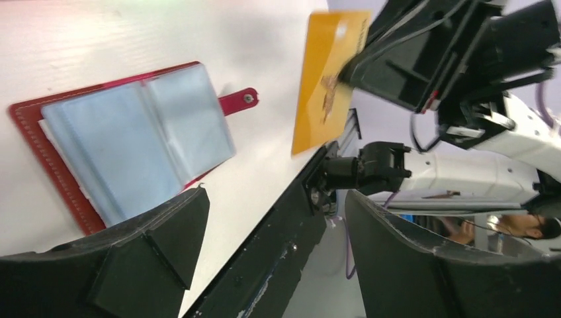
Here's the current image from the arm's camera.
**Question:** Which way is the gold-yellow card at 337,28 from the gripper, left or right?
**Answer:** right

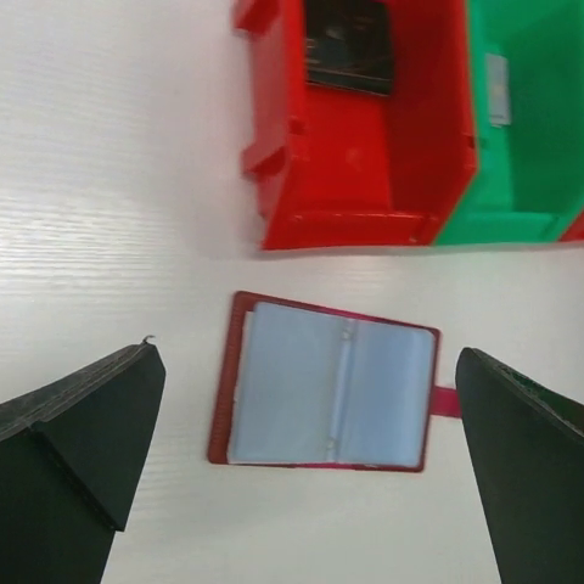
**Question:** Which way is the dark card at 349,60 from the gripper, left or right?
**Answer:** right

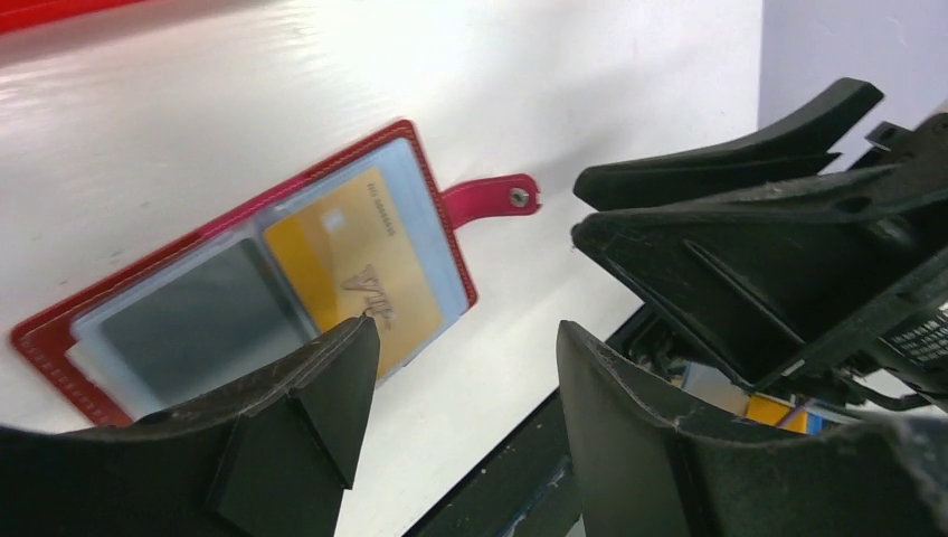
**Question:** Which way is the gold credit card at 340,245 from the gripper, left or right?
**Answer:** left

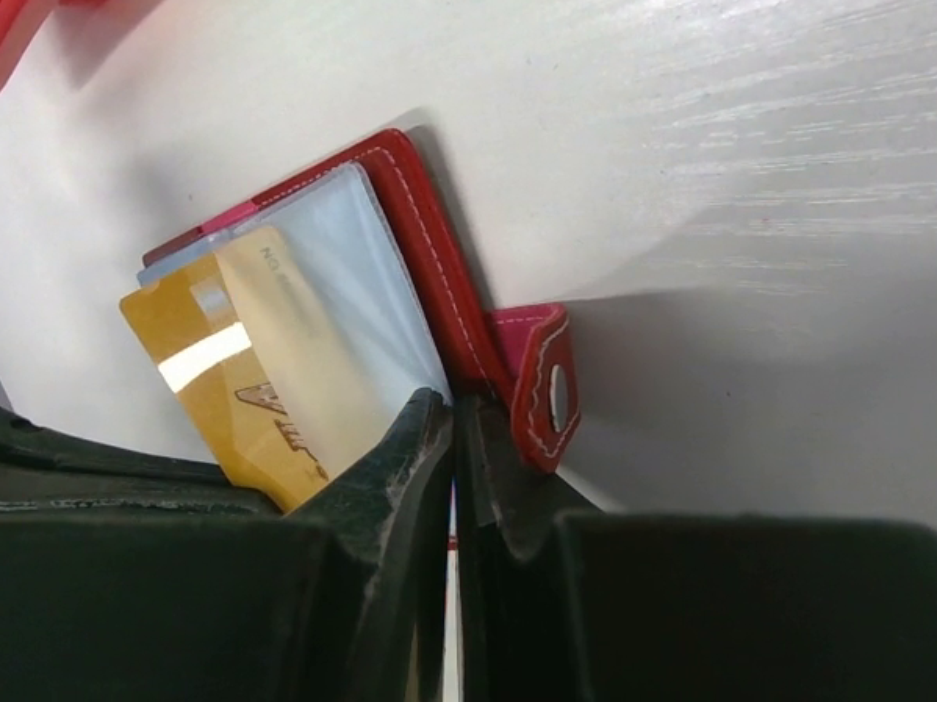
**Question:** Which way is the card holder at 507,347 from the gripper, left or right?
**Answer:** right

